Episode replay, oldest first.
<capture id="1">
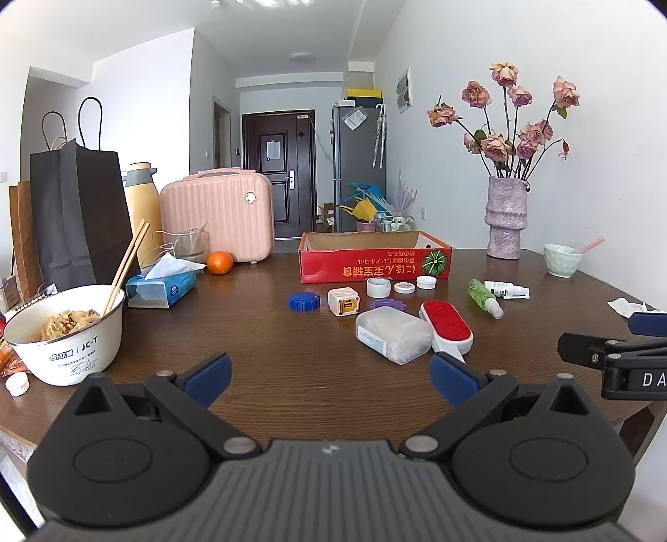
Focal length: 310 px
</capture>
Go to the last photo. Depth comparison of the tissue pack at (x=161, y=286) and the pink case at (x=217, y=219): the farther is the pink case.
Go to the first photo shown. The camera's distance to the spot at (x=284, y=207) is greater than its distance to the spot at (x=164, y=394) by 193 inches.
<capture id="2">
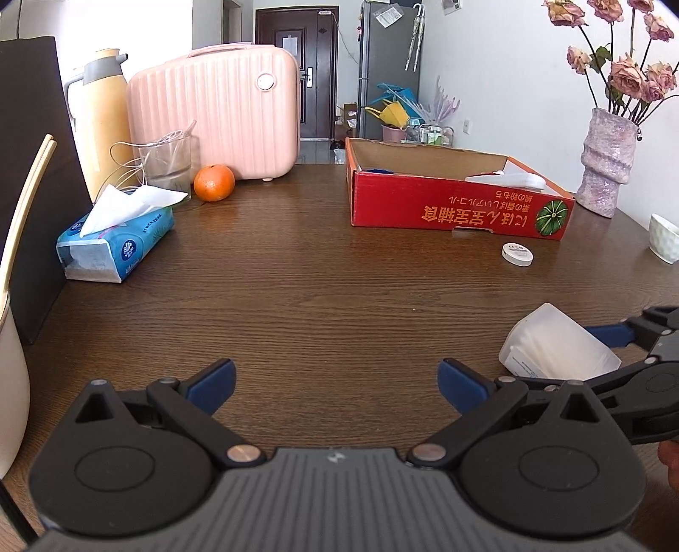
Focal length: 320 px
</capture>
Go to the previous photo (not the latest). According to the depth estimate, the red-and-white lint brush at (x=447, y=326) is 15 inches from the camera.
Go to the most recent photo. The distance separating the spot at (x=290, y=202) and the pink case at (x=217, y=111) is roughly 8 inches.
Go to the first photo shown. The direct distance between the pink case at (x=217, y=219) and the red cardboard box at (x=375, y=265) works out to 17 inches.
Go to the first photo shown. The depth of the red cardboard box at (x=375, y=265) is 25 inches.
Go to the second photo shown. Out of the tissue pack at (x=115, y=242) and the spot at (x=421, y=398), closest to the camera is the spot at (x=421, y=398).
